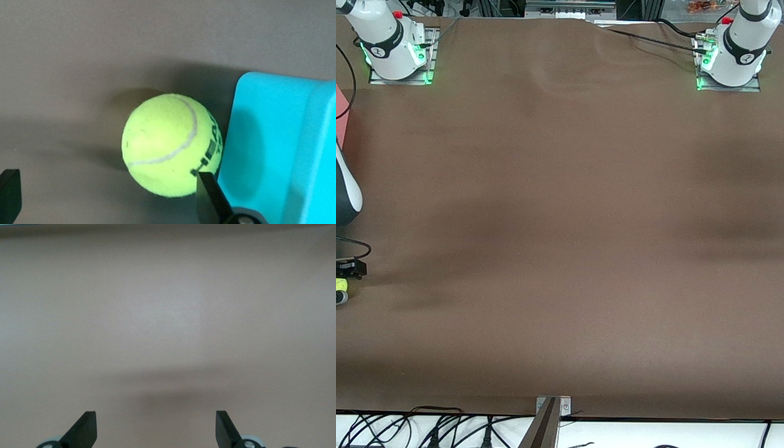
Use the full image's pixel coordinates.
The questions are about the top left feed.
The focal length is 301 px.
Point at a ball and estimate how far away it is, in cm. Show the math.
Position in the image: (169, 145)
Opposite edges: (133, 178), (208, 111)
Size in the image = sqrt((208 - 133)^2 + (178 - 111)^2) = 101 px
Real size ≈ 6.2 cm
Depth = focal length * real size / size in the image = 301 * 6.2 / 101 = 18.5 cm
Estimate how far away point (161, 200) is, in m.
0.243
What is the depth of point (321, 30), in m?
0.248
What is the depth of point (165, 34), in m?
0.228
